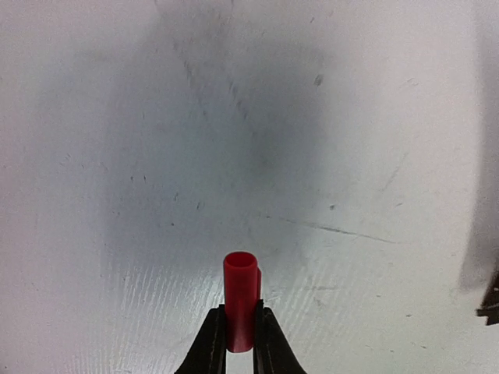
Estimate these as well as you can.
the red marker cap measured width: 1.0 centimetres
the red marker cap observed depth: 8.1 centimetres
